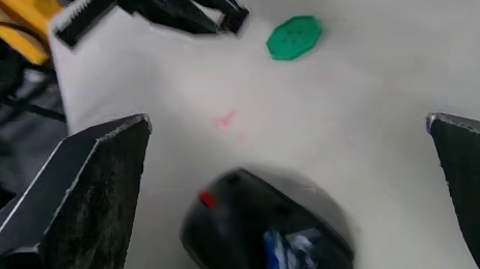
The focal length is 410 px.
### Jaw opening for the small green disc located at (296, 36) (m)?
0.044 m.

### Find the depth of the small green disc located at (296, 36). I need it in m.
0.315 m.

